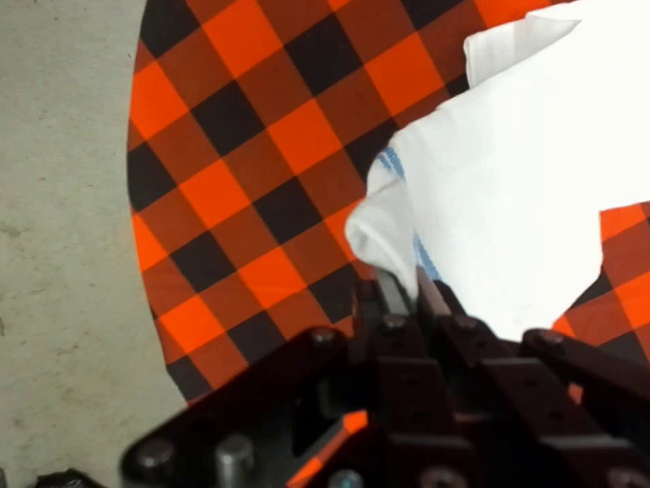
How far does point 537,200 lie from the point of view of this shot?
roughly 20.3 cm

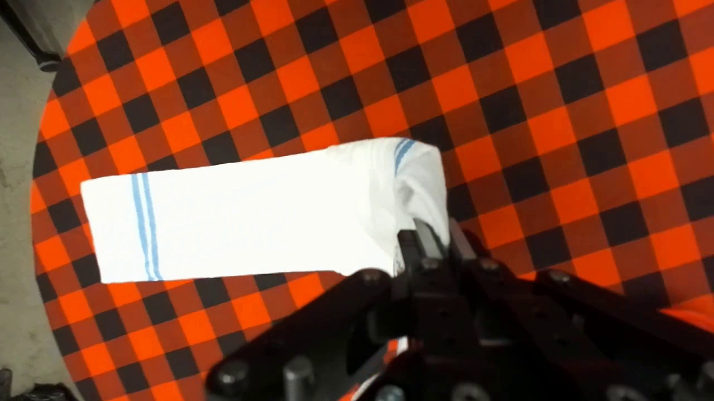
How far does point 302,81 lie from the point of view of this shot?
roughly 47.2 cm

